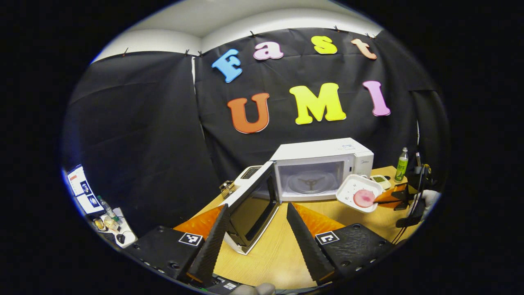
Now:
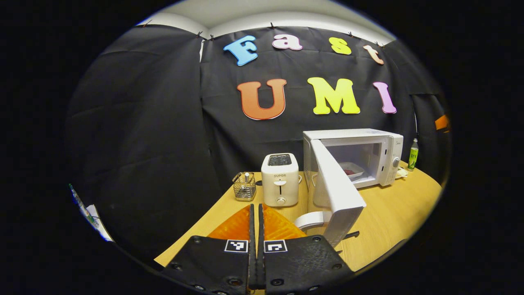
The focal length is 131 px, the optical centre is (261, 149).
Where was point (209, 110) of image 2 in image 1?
[207, 127]
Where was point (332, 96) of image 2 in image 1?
[315, 105]
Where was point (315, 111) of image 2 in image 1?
[297, 122]
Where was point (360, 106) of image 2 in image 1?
[346, 111]
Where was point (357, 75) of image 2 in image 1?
[344, 76]
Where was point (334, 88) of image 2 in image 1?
[317, 95]
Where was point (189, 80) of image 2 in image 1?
[186, 103]
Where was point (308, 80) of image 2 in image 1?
[290, 90]
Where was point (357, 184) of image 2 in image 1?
[319, 196]
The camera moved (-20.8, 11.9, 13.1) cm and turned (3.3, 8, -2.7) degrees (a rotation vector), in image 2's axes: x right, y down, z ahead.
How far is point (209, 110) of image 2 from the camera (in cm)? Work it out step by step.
Same point in image 1: (207, 127)
Lens distortion: too large to triangulate
Depth by eye ≈ 78.1 cm
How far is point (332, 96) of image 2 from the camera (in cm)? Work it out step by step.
Same point in image 1: (315, 105)
Lens distortion: too large to triangulate
Depth by eye ≈ 72.2 cm
